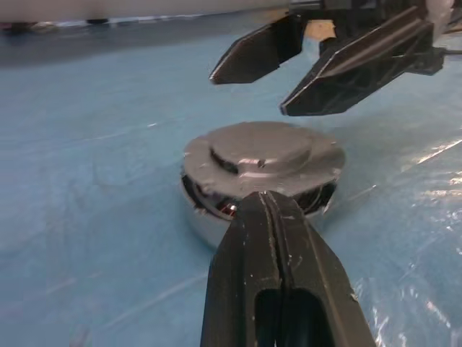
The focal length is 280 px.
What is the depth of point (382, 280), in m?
0.16
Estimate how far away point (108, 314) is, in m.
0.14
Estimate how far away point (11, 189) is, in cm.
20.8
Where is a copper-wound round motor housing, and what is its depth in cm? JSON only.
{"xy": [233, 162], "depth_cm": 14.3}
